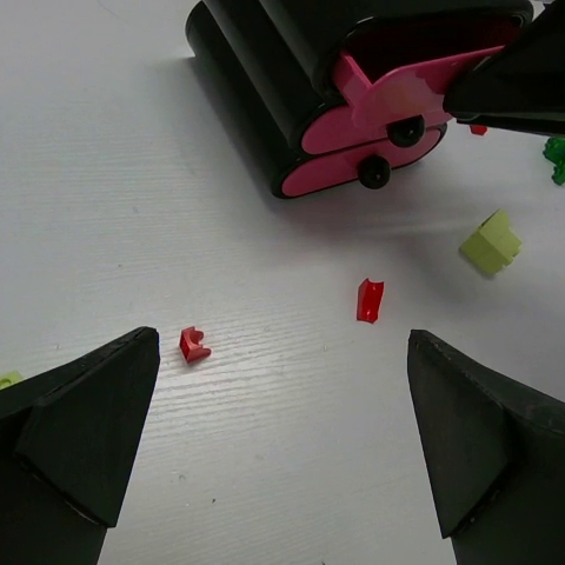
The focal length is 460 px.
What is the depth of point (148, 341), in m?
0.142
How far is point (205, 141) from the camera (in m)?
0.425
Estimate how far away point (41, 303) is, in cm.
32.6
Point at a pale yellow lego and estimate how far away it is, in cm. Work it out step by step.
Position in the image: (492, 247)
Opposite edges: (475, 264), (510, 229)
Size in the image = √((510 − 475)² + (264 − 229)²) = 49 px
True size ≈ 4.6 cm
Depth = focal length × true size ÷ size in the image = 460 × 4.6 ÷ 49 = 43.2 cm
